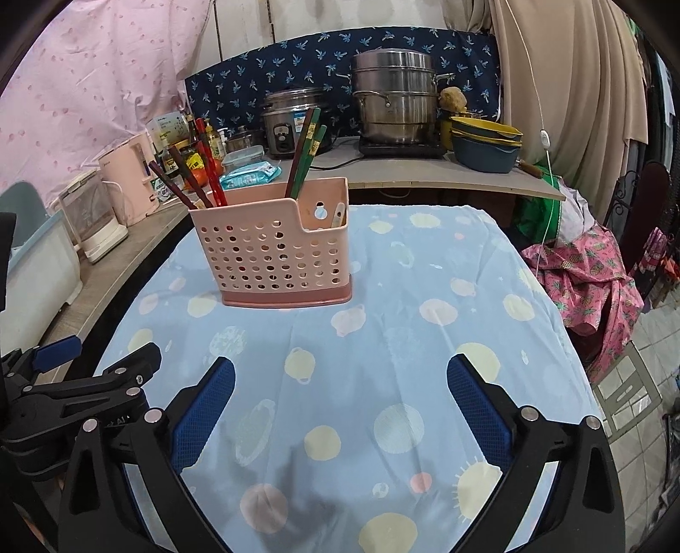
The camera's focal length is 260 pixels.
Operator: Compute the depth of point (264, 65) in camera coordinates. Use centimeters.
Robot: approx. 81.1 centimeters
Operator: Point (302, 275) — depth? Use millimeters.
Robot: approx. 316 millimeters
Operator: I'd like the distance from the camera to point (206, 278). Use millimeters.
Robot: approx. 396 millimeters
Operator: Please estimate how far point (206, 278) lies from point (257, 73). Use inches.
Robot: approx. 40.9 inches
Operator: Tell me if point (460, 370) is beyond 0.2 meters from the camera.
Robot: nope
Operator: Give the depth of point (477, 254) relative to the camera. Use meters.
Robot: approx. 0.397 meters
